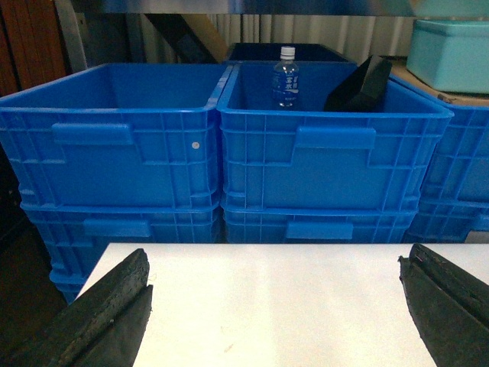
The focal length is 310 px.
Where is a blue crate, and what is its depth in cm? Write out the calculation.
Location: (308, 158)
Opposite edges: (223, 135), (439, 138)
Apparent size = sqrt((439 - 223)^2 + (138 - 135)^2) = 216 px
Actual size ≈ 29.6 cm
Depth = focal length * actual size / apparent size = 310 * 29.6 / 216 = 42.5 cm
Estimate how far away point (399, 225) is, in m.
0.49
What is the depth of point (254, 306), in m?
0.39
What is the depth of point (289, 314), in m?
0.38
